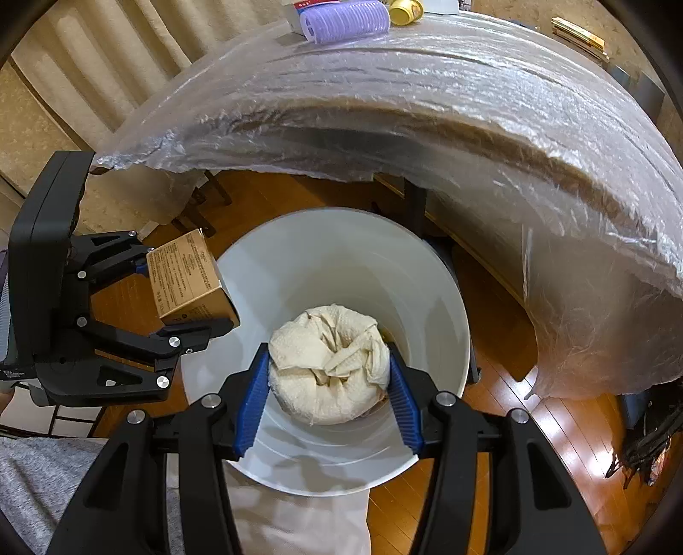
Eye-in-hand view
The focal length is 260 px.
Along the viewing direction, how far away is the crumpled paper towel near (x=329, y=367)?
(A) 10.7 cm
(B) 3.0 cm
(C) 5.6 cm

A

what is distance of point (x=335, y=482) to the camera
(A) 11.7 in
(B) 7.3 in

B

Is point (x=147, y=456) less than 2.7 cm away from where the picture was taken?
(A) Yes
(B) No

B

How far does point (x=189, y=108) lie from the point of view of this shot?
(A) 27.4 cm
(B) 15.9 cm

B

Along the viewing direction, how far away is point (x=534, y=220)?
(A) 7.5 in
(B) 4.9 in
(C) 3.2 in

C

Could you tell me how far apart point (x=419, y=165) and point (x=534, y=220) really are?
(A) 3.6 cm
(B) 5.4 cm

B

